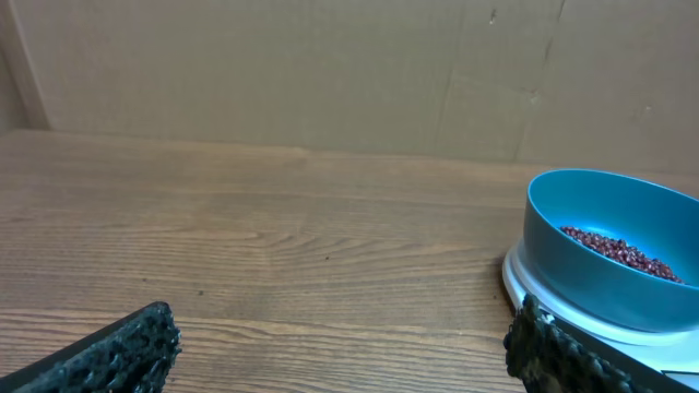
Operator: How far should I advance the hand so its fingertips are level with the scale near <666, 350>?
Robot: About 11.8 cm, forward only.
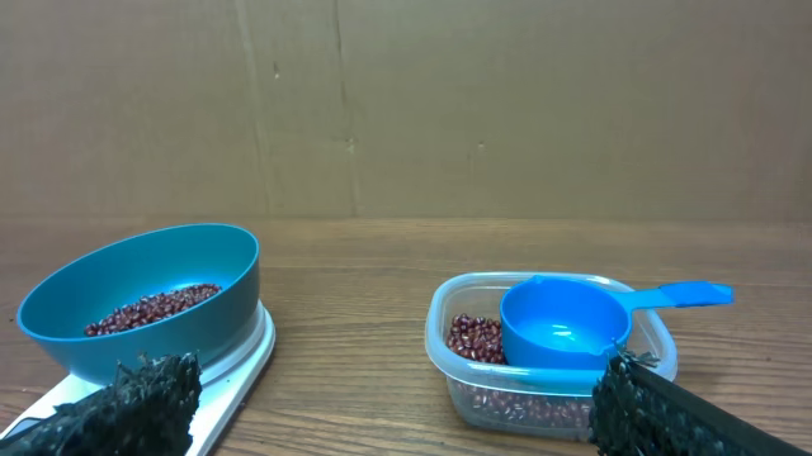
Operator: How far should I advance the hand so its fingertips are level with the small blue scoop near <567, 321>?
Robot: About 19.6 cm, forward only.
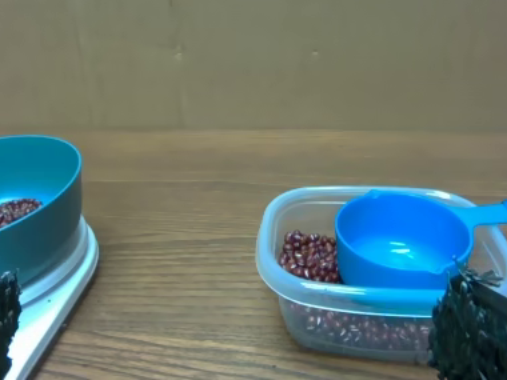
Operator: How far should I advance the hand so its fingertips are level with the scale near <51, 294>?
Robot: About 17.5 cm, forward only.
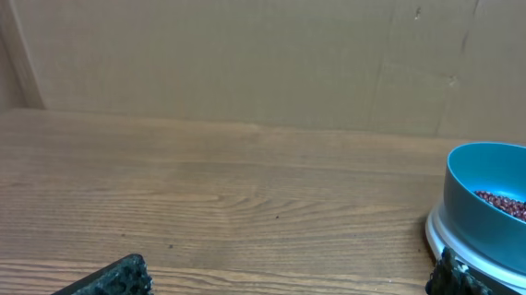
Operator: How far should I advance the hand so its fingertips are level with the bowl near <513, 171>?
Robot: About 24.9 cm, forward only.
